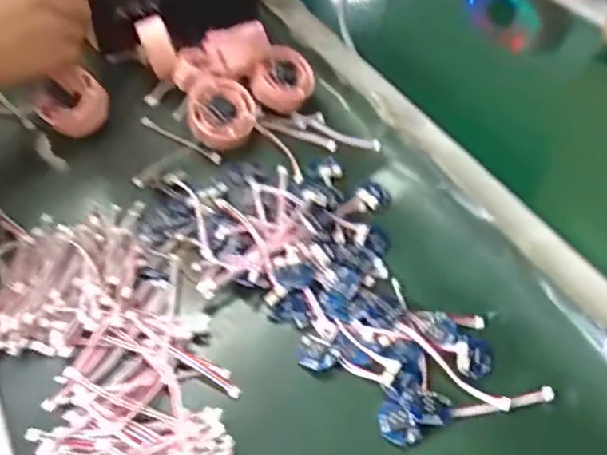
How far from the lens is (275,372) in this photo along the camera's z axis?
0.407 metres

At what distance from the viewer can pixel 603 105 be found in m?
0.805

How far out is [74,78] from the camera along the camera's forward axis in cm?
54.0

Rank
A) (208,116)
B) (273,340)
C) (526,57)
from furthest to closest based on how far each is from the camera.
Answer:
(526,57) → (208,116) → (273,340)

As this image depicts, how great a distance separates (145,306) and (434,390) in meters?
0.195

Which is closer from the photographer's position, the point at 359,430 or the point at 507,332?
the point at 359,430

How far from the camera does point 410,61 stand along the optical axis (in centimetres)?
96.5

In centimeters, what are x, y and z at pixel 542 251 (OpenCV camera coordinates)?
(17.6, 1.8, 47.1)

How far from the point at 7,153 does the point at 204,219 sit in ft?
0.833

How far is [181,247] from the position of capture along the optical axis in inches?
18.37

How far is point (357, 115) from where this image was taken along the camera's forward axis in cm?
56.7

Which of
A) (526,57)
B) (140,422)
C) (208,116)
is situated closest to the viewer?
(140,422)

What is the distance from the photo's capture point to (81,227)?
467 mm

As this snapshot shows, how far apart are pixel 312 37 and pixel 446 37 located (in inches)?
13.51

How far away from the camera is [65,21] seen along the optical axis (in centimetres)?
51.4

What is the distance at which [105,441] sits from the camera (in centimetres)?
36.3

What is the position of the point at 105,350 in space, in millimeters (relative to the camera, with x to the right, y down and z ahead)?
(-126, 79, 407)

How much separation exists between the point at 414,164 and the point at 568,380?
0.208m

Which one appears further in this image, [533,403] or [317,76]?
[317,76]

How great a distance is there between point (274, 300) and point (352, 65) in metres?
0.300

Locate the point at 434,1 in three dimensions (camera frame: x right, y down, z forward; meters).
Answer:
(0.188, -0.324, 0.918)

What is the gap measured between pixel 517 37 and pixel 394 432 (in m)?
0.689

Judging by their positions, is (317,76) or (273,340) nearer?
(273,340)
